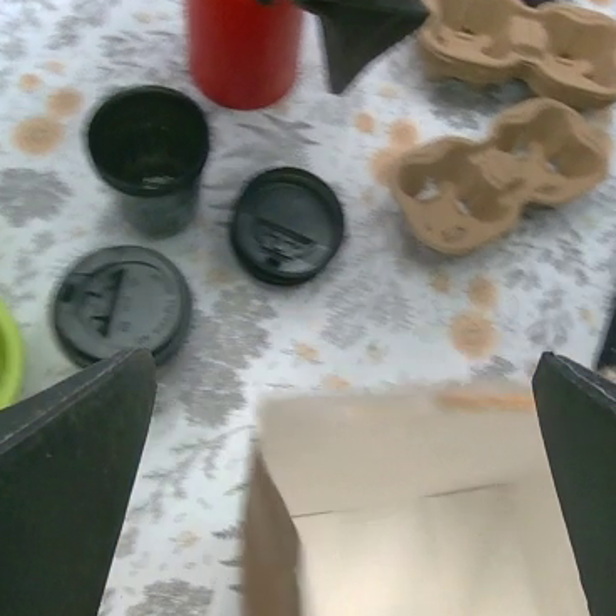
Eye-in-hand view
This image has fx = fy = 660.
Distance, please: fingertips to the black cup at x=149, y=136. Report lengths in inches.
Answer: Distance is 16.7 inches.
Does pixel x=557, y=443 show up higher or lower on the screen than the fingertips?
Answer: In the picture, pixel x=557, y=443 appears lower than the fingertips.
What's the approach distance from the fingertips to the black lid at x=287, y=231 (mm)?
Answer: I'd say 294 millimeters.
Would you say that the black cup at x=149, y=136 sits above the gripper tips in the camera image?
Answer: Yes.
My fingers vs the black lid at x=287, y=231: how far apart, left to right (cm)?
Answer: I'd say 5.1 centimeters to the left.
